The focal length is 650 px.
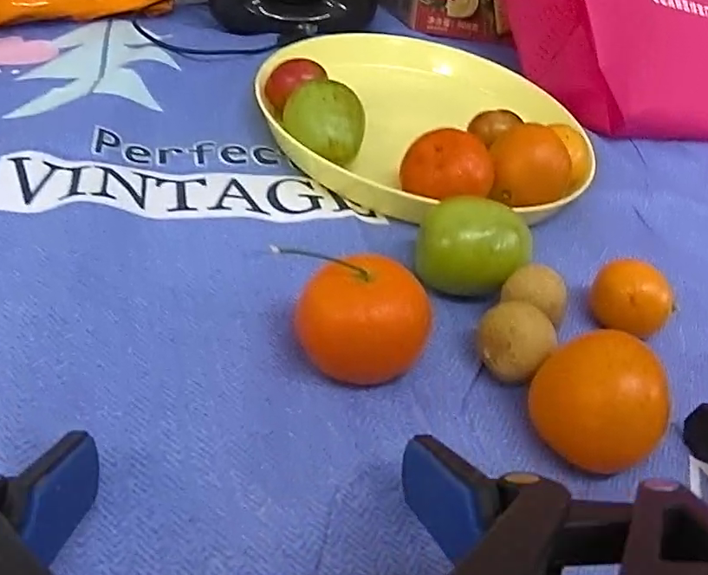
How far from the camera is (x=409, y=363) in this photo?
19.8cm

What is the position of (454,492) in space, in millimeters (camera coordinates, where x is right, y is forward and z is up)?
(19, 115, -38)

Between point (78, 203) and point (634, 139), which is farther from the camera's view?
point (634, 139)

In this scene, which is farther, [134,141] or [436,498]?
[134,141]

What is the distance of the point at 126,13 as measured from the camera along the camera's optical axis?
42.4 centimetres

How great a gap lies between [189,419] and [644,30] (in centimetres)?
37.7

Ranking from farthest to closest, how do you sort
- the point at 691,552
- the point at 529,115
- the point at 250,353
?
the point at 529,115 → the point at 250,353 → the point at 691,552

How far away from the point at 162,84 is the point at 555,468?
0.923ft

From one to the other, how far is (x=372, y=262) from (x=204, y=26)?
0.311 meters

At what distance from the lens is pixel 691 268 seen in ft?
0.959

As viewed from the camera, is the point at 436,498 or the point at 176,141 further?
the point at 176,141

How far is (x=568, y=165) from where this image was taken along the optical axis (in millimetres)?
287

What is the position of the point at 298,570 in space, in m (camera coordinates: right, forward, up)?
(-0.011, 0.144, -0.068)

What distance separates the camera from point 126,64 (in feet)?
1.112

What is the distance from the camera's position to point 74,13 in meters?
0.395

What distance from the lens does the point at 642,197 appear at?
1.103 ft

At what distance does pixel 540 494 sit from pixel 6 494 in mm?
88

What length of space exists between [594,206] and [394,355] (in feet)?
0.597

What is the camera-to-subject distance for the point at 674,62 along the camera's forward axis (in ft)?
1.292

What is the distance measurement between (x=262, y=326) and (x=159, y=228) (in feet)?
0.213

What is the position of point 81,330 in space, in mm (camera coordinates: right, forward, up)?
(-86, 191, -14)

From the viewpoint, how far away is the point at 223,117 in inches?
12.64

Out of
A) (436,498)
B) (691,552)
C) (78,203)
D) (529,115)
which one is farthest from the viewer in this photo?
(529,115)
